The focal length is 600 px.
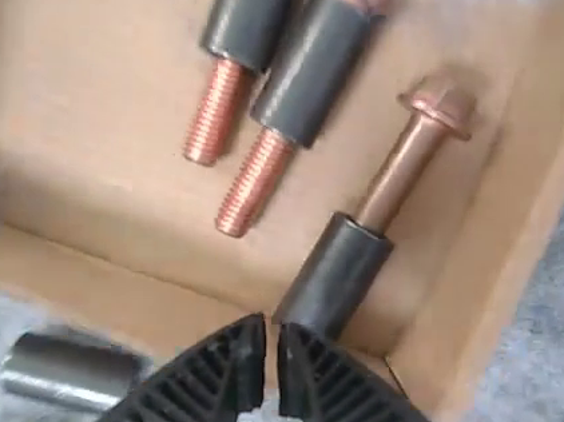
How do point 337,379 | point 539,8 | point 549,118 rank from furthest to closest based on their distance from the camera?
point 539,8 → point 549,118 → point 337,379

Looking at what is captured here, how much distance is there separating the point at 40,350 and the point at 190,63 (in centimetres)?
8.8

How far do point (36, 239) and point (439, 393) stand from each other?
11.6cm

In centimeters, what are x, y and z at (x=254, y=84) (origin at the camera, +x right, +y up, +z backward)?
(-0.7, 3.4, -16.7)

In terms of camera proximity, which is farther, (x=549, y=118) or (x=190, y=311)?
(x=190, y=311)

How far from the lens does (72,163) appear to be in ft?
0.57

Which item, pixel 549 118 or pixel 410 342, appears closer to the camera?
pixel 549 118

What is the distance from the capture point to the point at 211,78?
0.16 m

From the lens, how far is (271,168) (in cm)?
16.2

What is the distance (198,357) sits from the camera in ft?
0.37

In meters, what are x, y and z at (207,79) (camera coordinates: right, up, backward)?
(-0.020, 0.036, -0.169)

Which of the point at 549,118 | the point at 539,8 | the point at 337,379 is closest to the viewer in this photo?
the point at 337,379

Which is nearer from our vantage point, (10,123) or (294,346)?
(294,346)

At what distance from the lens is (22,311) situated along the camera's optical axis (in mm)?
178

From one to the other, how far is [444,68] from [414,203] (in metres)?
0.04

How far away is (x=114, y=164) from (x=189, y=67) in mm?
34

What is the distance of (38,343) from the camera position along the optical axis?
0.547 feet

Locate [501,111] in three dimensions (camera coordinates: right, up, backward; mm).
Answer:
(59, 27, -161)

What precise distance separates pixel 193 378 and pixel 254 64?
0.281 ft

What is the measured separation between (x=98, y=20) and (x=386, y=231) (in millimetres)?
98

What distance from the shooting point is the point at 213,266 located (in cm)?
17.1

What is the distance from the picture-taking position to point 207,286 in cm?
17.1

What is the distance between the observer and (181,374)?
0.11 m
